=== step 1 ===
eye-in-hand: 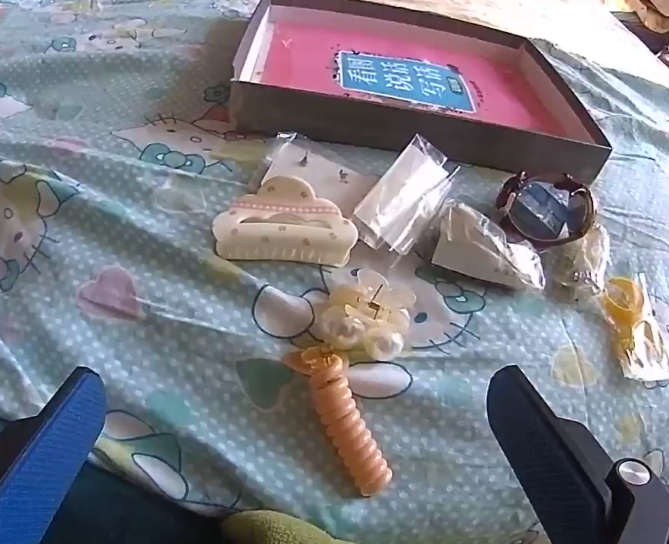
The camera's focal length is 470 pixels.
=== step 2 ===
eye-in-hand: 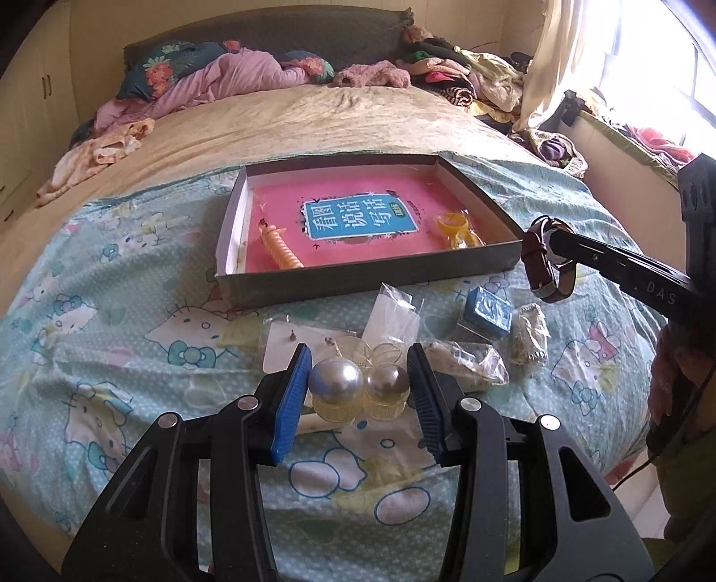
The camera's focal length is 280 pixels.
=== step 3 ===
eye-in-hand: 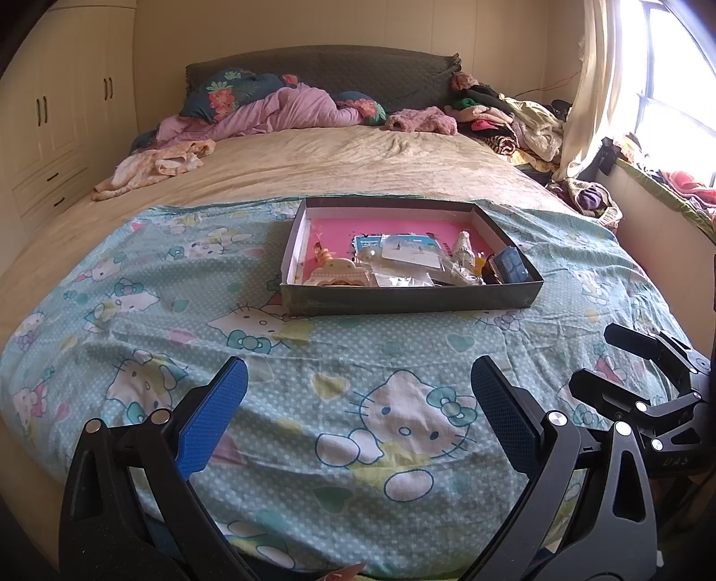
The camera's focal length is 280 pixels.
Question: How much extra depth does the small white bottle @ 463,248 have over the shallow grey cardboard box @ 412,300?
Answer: 4.1 cm

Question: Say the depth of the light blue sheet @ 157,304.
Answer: 27.8 cm

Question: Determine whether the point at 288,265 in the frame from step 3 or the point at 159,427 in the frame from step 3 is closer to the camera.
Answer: the point at 159,427 in the frame from step 3

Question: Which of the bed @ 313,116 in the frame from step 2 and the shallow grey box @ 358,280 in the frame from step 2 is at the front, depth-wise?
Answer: the shallow grey box

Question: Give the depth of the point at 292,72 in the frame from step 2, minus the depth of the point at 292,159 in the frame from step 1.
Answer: 80.9 cm

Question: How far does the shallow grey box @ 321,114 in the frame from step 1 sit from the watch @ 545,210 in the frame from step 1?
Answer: 16.6 cm

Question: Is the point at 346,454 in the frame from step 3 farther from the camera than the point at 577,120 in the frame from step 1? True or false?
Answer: false

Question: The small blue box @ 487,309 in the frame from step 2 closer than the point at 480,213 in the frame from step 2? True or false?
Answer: true

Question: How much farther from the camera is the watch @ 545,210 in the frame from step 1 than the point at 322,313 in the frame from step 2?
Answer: 7.4 cm

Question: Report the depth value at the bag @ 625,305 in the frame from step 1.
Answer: 27.8 cm

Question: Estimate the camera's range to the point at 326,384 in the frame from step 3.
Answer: 22.0 cm

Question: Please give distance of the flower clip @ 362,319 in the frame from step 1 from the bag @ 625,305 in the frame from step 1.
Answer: 19.7 cm

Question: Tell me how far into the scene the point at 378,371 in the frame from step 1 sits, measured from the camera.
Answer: 22.5 cm

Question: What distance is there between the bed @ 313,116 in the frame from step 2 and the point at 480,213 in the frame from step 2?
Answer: 57.0 cm

